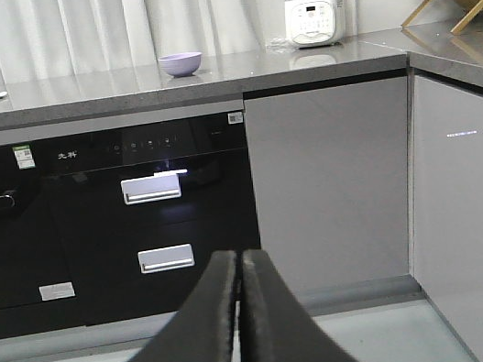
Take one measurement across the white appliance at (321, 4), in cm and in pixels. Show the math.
True size ≈ 19.5 cm
Endpoints: (285, 6), (343, 3)
Apparent size = sqrt((343 - 285)^2 + (6 - 3)^2) = 58 px
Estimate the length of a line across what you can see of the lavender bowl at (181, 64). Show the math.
True size ≈ 11.8 cm
Endpoints: (161, 67), (200, 62)
Apparent size = sqrt((200 - 161)^2 + (67 - 62)^2) = 39 px
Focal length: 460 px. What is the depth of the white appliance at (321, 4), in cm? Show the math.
Distance from the camera = focal length * true size / apparent size = 460 * 19.5 / 58 = 154.7 cm
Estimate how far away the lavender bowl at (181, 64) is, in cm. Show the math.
Distance from the camera = focal length * true size / apparent size = 460 * 11.8 / 39 = 139.2 cm
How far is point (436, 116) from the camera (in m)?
1.148
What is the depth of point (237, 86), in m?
1.215
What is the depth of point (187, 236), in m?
1.362
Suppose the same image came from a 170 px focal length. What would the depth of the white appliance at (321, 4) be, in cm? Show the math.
Distance from the camera = focal length * true size / apparent size = 170 * 19.5 / 58 = 57.2 cm
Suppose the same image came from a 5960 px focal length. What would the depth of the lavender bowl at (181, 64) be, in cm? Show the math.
Distance from the camera = focal length * true size / apparent size = 5960 * 11.8 / 39 = 1803.3 cm
